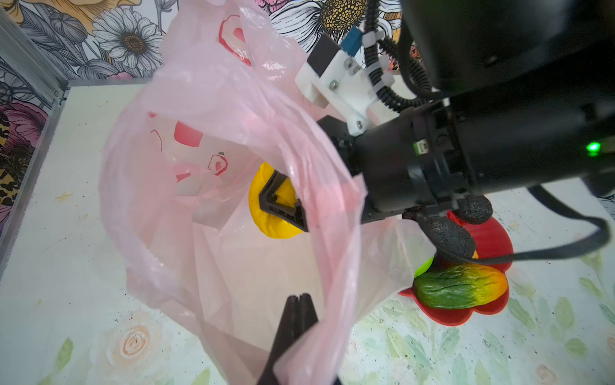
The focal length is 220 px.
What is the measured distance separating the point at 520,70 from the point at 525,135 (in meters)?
0.030

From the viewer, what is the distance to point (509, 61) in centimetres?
7.6

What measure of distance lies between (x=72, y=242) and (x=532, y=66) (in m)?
0.513

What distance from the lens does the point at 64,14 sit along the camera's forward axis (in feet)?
1.289

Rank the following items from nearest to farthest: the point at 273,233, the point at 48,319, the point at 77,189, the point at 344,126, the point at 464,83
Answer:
1. the point at 464,83
2. the point at 344,126
3. the point at 273,233
4. the point at 48,319
5. the point at 77,189

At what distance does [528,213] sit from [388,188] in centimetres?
52.6

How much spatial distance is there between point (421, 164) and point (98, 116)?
0.577 metres

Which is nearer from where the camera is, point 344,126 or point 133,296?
point 344,126

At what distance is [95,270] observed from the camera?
0.318 meters

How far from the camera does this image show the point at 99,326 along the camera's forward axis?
0.953 ft

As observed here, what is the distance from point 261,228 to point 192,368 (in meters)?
0.236

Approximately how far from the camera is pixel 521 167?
0.098 metres

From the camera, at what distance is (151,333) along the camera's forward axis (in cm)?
29.3

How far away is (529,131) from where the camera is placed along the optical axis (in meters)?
0.091

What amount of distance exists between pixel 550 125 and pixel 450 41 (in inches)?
2.12

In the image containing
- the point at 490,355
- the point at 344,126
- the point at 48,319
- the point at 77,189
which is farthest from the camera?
the point at 77,189

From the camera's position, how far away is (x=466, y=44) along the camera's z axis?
3.06 inches

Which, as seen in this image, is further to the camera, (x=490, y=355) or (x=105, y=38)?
(x=105, y=38)

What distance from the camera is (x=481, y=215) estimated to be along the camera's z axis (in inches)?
13.79

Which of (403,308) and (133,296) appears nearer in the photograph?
(133,296)

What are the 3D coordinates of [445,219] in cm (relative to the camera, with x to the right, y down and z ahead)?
(20.6, 4.5, 30.7)

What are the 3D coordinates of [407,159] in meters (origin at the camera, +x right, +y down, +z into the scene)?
(0.060, -0.014, 0.120)

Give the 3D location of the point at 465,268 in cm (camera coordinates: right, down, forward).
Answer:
(23.8, 11.1, 30.9)
